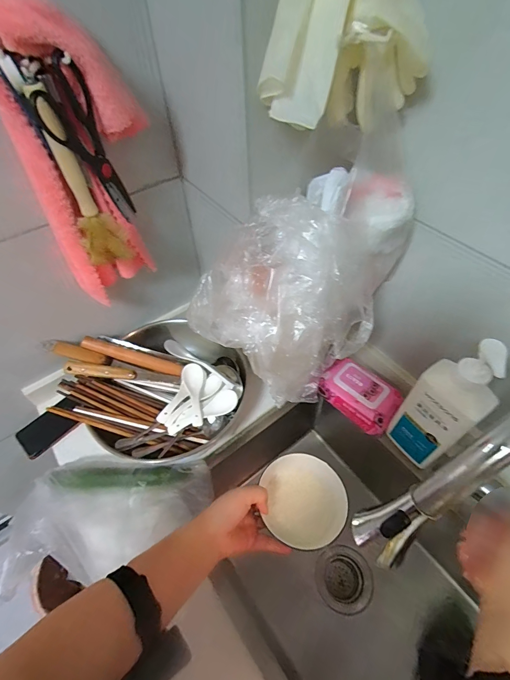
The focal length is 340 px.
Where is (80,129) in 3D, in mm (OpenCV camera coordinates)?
(-206, -247, 400)

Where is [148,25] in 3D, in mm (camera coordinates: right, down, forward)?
(-140, -412, 445)

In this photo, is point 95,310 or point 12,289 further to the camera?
point 95,310

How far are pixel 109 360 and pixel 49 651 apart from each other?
0.454 meters

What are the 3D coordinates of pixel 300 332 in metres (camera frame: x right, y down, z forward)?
(0.056, -0.009, 0.412)

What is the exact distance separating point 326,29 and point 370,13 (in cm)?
3.9

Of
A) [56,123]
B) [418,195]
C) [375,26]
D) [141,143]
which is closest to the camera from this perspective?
[375,26]

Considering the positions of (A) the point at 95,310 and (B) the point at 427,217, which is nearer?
(B) the point at 427,217

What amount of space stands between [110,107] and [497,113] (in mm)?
442

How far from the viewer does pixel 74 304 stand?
100.4 cm

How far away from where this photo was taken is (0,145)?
61.1cm

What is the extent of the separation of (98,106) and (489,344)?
0.536 m

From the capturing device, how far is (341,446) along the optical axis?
37.55 inches

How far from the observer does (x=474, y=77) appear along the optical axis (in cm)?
37.6

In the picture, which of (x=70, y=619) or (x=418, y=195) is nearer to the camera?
(x=70, y=619)

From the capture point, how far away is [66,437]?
0.675 meters

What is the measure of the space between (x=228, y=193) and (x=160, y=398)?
0.415 meters

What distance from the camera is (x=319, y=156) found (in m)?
0.424

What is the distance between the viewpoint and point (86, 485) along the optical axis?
1.875ft

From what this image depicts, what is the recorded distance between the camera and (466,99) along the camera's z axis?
39.2cm

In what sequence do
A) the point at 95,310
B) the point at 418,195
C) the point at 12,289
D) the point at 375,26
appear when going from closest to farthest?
the point at 375,26, the point at 418,195, the point at 12,289, the point at 95,310

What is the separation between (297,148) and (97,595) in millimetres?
545

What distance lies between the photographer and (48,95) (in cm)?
36.1
